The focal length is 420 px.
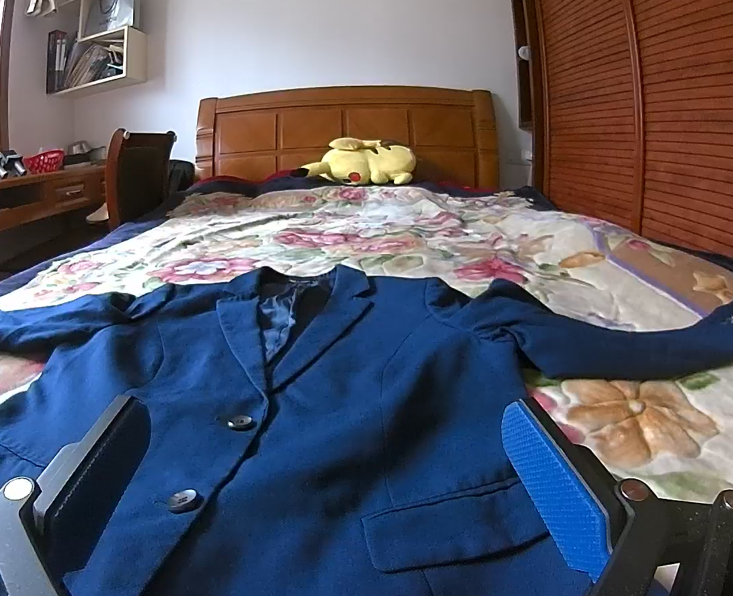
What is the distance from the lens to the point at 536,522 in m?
0.16

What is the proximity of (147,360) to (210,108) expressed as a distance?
1.83 meters

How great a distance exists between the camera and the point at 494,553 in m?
0.15

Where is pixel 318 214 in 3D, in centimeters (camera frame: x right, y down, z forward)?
(-14.5, -25.6, 128.7)

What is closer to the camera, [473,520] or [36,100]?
[473,520]

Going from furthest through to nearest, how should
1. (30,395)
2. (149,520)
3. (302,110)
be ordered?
(302,110)
(30,395)
(149,520)

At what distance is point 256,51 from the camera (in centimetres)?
176.3

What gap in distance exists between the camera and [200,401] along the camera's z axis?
0.875 ft

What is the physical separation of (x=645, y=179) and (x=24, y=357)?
1259 millimetres

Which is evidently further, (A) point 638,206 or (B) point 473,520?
(A) point 638,206

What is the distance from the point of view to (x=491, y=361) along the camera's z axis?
312mm

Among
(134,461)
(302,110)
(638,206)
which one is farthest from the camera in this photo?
(302,110)

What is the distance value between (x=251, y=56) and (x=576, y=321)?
1.99 metres

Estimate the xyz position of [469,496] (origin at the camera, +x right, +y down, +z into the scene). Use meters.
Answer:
(0.049, 0.093, 0.182)

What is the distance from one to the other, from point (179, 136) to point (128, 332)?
190.1 centimetres

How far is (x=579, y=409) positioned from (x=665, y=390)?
0.301 ft

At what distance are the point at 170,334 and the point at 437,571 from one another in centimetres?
31.2

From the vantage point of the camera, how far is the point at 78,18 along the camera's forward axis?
4.820 ft

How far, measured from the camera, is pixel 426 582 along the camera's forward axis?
0.449ft

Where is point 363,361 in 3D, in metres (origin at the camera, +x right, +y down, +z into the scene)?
(-0.002, 0.050, 0.335)

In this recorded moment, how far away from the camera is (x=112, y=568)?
4.91 inches

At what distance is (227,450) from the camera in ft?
0.69

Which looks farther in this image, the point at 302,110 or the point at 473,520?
the point at 302,110
